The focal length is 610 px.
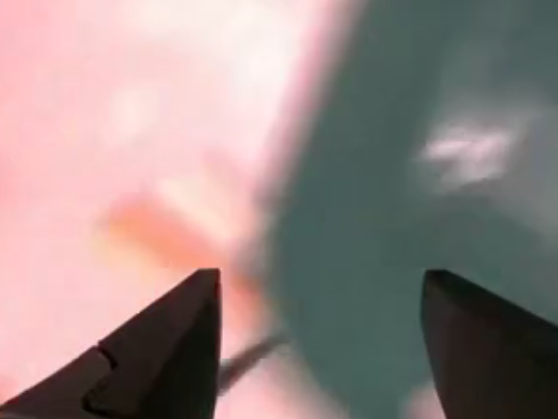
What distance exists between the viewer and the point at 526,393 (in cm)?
7.3

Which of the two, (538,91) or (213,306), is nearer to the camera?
(213,306)

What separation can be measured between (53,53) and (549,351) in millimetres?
316

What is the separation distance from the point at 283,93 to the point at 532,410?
22.8cm

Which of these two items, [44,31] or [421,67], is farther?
[44,31]

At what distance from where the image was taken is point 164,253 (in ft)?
1.105

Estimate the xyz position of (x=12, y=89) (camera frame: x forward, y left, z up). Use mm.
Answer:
(349, 156, 70)

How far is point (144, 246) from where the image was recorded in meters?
0.342

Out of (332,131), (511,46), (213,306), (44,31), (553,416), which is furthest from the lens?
(44,31)

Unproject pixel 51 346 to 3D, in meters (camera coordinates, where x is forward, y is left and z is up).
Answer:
(0.397, 0.149, -0.089)

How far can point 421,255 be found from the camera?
281 millimetres

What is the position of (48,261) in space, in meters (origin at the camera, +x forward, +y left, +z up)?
(0.377, 0.144, -0.032)

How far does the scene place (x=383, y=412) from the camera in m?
0.312

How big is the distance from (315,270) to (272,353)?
0.057 m

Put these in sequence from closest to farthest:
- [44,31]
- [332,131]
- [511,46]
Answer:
1. [511,46]
2. [332,131]
3. [44,31]

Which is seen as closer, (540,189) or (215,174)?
(540,189)

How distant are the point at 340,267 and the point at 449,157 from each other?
0.075 m

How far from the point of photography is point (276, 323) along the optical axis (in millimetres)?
323

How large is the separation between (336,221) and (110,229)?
0.137 m

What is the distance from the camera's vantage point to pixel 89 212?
35.2 centimetres

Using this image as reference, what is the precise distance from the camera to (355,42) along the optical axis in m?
0.265

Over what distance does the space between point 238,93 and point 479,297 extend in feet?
0.715

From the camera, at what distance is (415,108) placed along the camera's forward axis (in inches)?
10.37
